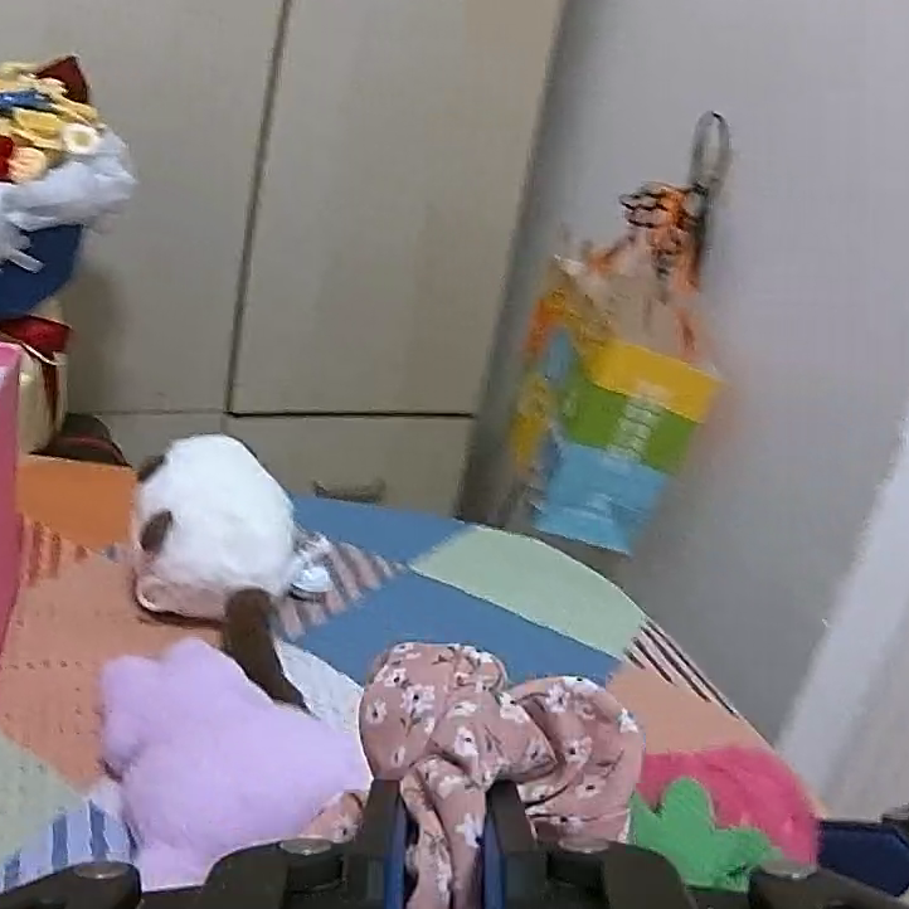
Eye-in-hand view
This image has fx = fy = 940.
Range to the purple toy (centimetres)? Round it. 27 centimeters.
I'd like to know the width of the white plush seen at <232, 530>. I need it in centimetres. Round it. 7 centimeters.
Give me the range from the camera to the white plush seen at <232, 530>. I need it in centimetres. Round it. 37 centimeters.
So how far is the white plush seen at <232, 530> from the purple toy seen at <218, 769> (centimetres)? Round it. 13 centimeters.
